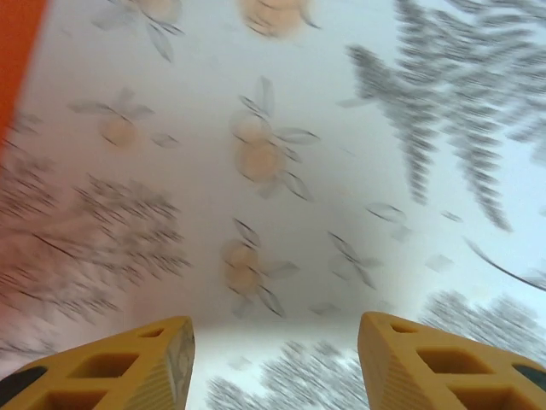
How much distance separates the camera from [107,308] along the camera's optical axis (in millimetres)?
107

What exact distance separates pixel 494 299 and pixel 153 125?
119mm

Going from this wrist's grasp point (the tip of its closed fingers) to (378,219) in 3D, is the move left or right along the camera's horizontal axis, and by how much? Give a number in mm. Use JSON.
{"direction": "right", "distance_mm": 31}

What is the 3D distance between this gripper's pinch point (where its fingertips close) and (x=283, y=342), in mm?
18

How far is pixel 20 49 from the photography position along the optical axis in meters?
0.10

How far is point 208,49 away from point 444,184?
80mm

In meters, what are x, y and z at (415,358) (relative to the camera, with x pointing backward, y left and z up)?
(-0.066, -0.029, -0.030)

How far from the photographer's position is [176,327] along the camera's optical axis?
0.08 m

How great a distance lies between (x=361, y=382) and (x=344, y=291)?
3.2cm

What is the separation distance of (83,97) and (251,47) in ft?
0.17

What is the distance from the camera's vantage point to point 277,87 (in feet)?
0.32

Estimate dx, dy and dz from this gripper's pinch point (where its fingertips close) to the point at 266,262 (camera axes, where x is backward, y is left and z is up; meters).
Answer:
(-0.011, 0.003, 0.017)

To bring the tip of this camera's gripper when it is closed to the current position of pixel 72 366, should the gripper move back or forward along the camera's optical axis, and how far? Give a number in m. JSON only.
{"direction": "back", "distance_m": 0.028}

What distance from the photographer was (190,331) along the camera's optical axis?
91 mm

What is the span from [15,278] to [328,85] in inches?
4.48

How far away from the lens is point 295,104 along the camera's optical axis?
0.10m

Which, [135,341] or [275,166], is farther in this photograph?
[275,166]

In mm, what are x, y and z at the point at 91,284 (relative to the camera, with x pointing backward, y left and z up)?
(-106, 56, -25)

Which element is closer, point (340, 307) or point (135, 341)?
point (135, 341)

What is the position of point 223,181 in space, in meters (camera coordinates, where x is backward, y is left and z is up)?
(-0.101, 0.014, 0.007)

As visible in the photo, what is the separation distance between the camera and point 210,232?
4.06 inches

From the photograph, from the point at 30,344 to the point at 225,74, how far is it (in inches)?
4.20

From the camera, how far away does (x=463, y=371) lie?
0.07 m

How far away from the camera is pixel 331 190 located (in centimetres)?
10.1

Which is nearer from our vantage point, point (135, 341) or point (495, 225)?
point (135, 341)
